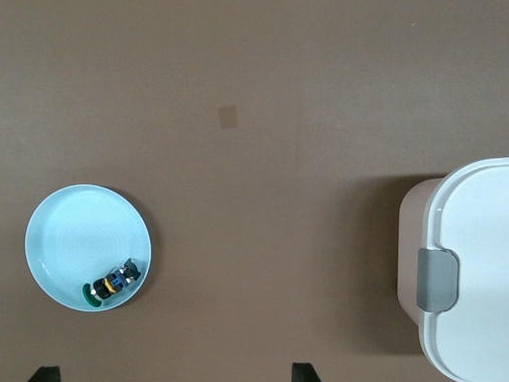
The width of the light blue plate is 19 cm.
The z-distance from the camera to the green-capped switch is 54 cm.
From where the picture was taken, the light blue plate is about 57 cm away.
